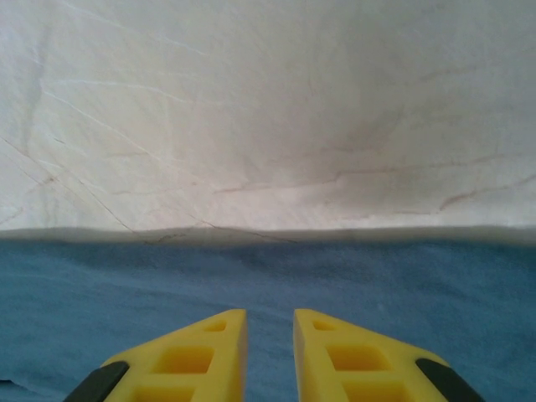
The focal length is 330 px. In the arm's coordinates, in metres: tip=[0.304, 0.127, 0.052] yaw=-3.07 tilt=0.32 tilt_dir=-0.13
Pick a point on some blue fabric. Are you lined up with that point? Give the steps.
Blue fabric: pixel (79, 303)
Going straight down, the gripper lands at: (300, 254)
Gap right in the picture ≈ -0.130 m
Gap up in the picture ≈ -0.058 m
Picture right, in the arm's axes = (cos(yaw), sin(yaw)) = (cos(-3.07), sin(-3.07)) = (-0.997, -0.072)
Picture up, in the arm's axes = (-sin(yaw), cos(yaw)) = (0.072, -0.997)
Move = gap right · picture right + gap up · picture up = -0.130 · (-0.997, -0.072) + (-0.058) · (0.072, -0.997) = (0.125, 0.067) m
New position = tip + move = (0.304, 0.127) + (0.125, 0.067) = (0.429, 0.194) m
Distance to move = √(0.125² + 0.067²) = 0.142 m
Lined up (within 0.02 m)? 0.142 ≥ 0.02, so no
